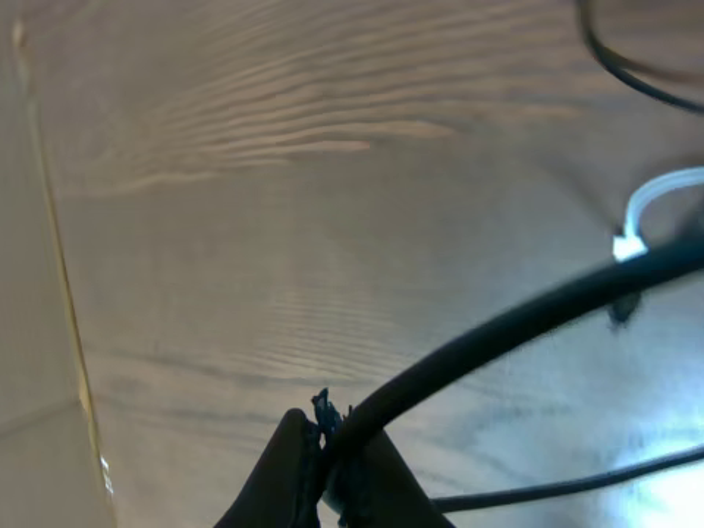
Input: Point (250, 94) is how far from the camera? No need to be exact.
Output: 39 centimetres
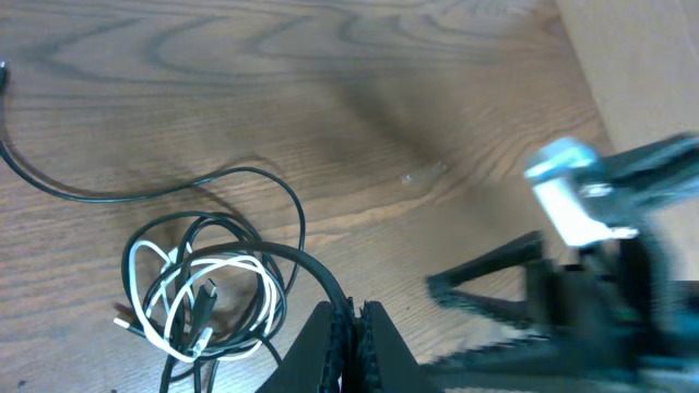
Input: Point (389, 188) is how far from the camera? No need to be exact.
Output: 46 centimetres
